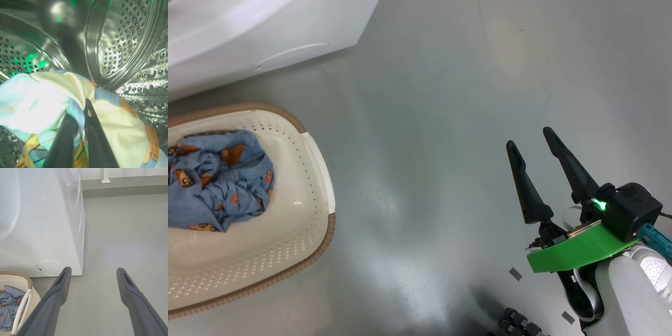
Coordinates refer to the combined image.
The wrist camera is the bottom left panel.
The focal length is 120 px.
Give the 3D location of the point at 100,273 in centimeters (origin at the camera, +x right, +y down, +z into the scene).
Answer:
(7.1, 9.4, 48.2)

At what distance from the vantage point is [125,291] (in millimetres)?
78

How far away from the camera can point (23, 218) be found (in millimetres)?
267

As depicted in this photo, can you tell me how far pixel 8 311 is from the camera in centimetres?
38.3

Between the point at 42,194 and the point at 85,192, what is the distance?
0.726m

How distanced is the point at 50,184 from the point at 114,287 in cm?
39.0

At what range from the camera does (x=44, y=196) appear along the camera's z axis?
0.228 m

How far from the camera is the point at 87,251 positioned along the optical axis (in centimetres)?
56.7

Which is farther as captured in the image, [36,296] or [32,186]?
[36,296]

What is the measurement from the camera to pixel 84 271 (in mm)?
500

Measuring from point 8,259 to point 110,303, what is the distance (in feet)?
1.261

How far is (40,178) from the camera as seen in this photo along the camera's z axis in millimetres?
204

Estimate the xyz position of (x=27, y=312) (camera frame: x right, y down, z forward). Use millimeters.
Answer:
(-145, 156, 294)

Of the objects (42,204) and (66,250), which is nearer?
(42,204)

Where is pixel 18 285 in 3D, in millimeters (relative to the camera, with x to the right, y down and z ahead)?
(-235, 121, 415)

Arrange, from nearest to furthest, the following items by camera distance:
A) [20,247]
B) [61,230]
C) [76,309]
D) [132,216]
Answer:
[61,230]
[20,247]
[76,309]
[132,216]

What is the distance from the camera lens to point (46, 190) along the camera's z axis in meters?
0.220

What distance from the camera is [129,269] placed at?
0.477 metres

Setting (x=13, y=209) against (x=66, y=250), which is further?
(x=66, y=250)

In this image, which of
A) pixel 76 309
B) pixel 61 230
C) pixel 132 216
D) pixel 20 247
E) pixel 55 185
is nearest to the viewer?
pixel 55 185

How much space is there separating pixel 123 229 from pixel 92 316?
1.563ft

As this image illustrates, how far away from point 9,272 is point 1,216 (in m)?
0.178

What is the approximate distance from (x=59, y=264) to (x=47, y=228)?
0.530 ft
